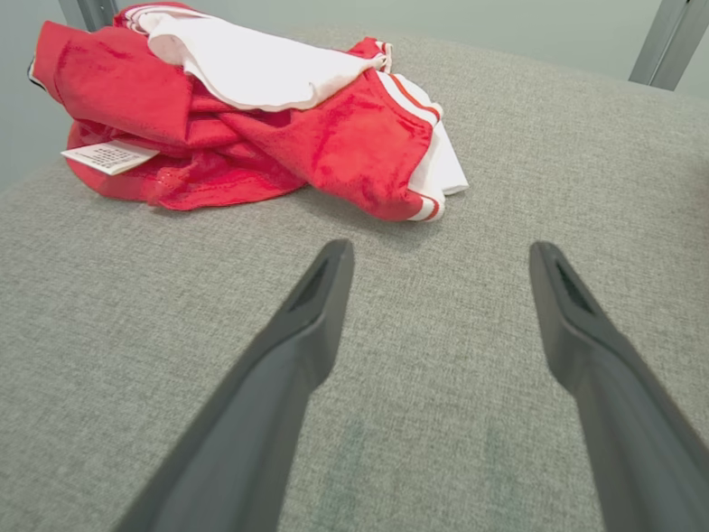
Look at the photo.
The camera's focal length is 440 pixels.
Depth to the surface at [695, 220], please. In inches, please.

I'd say 8.2 in.

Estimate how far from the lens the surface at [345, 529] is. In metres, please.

That's 0.140 m.

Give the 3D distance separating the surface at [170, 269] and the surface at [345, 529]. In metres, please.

Somewhere around 0.125 m.

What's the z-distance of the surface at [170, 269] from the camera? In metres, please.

It's 0.202 m away.

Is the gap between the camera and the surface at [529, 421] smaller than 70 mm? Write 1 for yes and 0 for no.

0

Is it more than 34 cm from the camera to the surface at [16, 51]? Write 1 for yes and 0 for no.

1

